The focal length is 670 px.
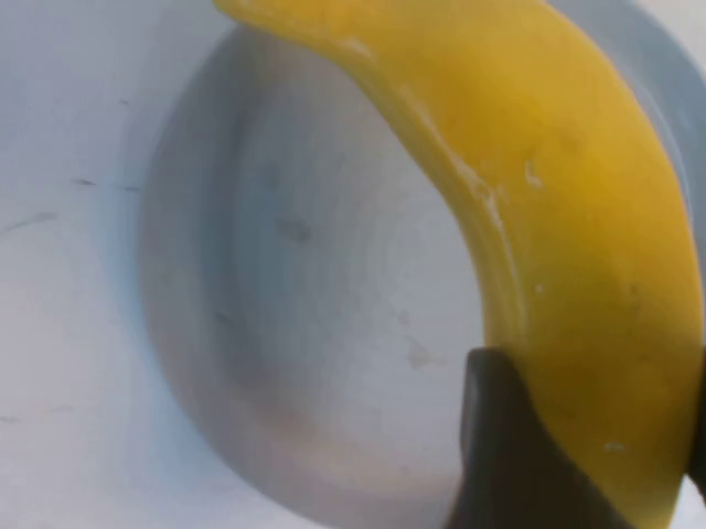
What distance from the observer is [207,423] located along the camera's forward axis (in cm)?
24.9

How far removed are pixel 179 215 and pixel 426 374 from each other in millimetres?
106

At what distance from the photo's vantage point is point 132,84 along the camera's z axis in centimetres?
23.1

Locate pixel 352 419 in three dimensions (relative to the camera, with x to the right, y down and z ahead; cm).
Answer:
(0.1, 5.2, 24.7)

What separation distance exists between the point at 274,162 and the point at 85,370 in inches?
4.05

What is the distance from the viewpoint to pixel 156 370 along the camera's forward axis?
0.810 ft

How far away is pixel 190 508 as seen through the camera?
257mm

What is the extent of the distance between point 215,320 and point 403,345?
69mm

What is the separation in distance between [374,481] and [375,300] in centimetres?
6.7

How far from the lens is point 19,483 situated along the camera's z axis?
25.5cm

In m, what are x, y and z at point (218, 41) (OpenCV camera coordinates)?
(-0.044, -0.080, 0.227)

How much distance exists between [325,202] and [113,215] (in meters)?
0.075

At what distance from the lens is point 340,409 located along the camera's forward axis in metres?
0.247

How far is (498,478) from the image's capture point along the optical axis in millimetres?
75

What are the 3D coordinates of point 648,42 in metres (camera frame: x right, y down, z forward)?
(0.099, -0.079, 0.225)

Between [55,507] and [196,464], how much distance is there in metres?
0.056

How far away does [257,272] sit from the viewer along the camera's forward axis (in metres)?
0.242

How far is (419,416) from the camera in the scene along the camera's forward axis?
9.68 inches
